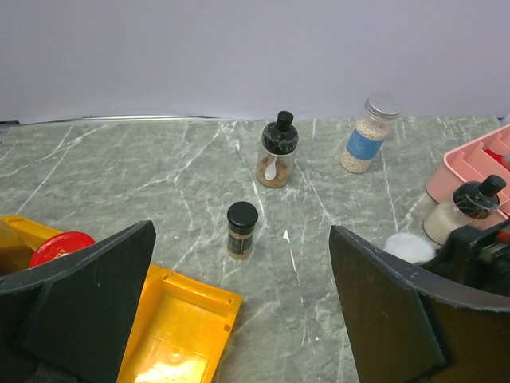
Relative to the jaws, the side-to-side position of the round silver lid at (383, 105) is 21.3 cm right.
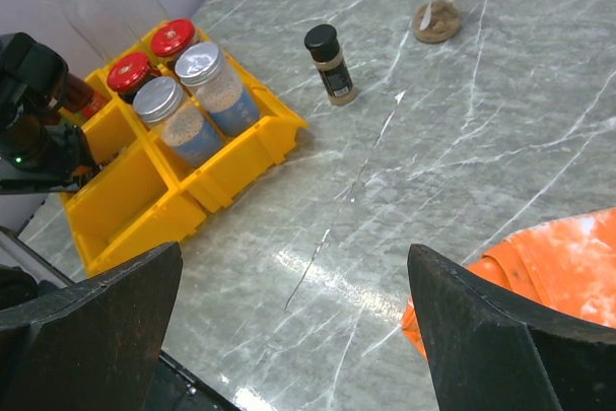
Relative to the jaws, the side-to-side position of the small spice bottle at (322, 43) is 2.1 cm right.
